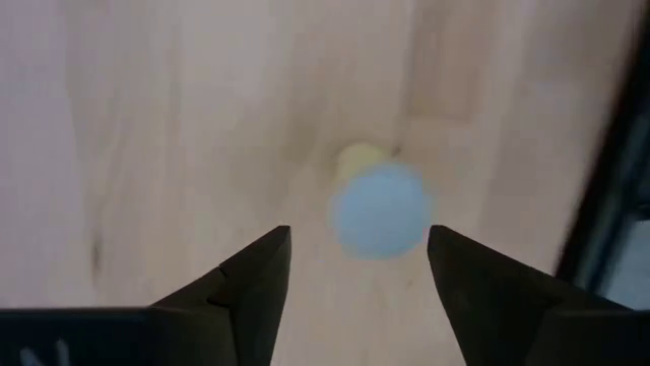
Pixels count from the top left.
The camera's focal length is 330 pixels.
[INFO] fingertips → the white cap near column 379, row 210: 1.0 in.
